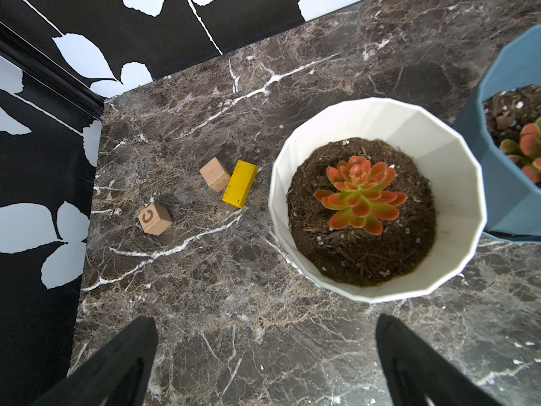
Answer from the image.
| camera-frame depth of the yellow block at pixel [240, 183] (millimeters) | 311 |
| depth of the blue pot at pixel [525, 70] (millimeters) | 188 |
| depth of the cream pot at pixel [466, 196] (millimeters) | 152 |
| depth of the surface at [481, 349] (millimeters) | 219 |
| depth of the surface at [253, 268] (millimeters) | 291 |
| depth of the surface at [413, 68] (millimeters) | 305 |
